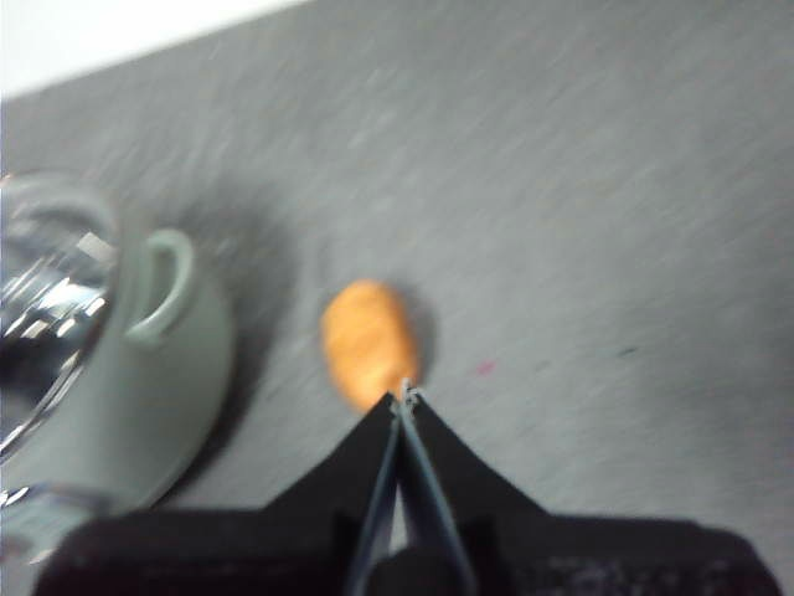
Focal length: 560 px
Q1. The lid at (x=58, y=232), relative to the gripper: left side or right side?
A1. Left

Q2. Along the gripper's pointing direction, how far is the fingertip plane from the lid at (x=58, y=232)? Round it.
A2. 12 inches

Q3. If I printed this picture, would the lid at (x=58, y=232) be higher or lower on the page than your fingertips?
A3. Higher

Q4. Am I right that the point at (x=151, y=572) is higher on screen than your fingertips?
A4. No

